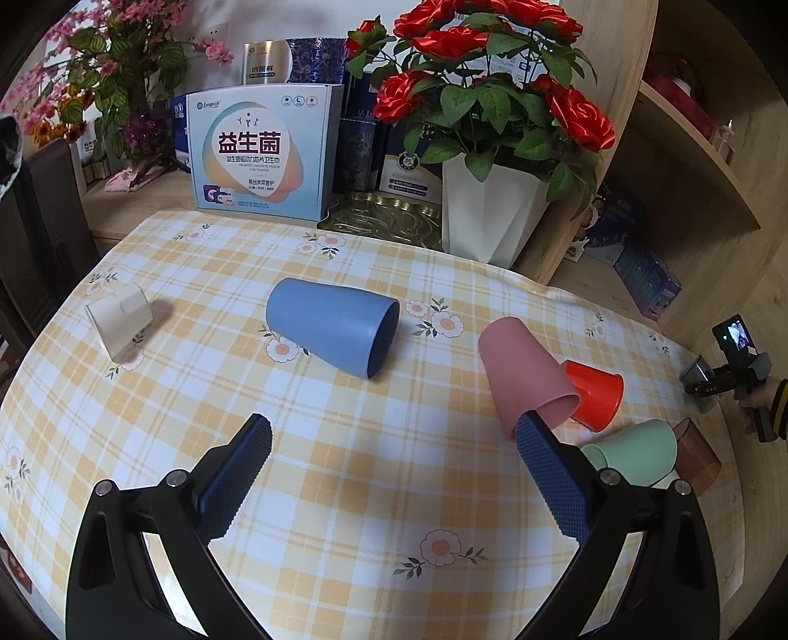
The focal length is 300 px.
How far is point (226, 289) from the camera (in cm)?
31.0
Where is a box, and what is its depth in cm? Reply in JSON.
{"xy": [261, 143], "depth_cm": 38.7}
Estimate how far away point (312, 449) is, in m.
0.215
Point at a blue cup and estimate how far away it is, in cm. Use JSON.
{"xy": [345, 325], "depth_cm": 22.6}
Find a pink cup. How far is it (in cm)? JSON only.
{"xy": [526, 378], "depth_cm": 22.6}
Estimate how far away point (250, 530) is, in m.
0.161
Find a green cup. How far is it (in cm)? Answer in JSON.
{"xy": [630, 456], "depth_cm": 18.7}
